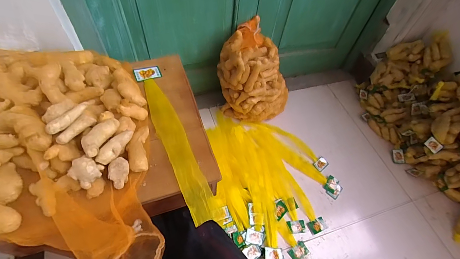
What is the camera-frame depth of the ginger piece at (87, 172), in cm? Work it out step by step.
Opposite edges: (73, 160), (95, 179)
True size across the view: about 4.9 cm
Apparent size = sqrt((95 - 73)^2 + (179 - 160)^2) = 29 px
Focal length: about 240 px
Distance from the camera = focal length * true size / apparent size = 240 * 4.9 / 29 = 40.6 cm
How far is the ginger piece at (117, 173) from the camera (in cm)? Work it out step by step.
Opposite edges: (118, 157), (118, 189)
True size across the view: about 5.6 cm
Apparent size = 189 - 157 = 32 px
Distance from the camera = focal length * true size / apparent size = 240 * 5.6 / 32 = 42.0 cm
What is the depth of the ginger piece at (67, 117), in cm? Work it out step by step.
Opposite edges: (46, 132), (95, 101)
True size across the view: about 10.0 cm
Apparent size = sqrt((95 - 46)^2 + (132 - 101)^2) = 58 px
Distance from the camera = focal length * true size / apparent size = 240 * 10.0 / 58 = 41.4 cm
